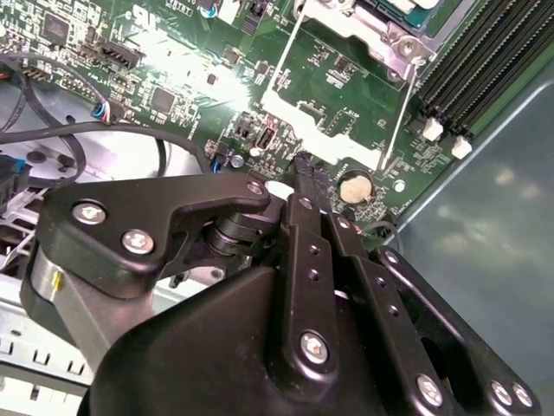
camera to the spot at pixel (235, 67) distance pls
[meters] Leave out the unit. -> 0.176
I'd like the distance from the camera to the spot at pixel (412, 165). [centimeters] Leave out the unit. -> 20.6
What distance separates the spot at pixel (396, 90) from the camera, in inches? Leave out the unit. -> 7.1
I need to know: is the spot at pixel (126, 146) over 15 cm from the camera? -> Yep
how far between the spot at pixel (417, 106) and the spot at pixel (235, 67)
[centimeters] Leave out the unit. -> 9.6
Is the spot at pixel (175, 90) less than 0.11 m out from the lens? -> Nope
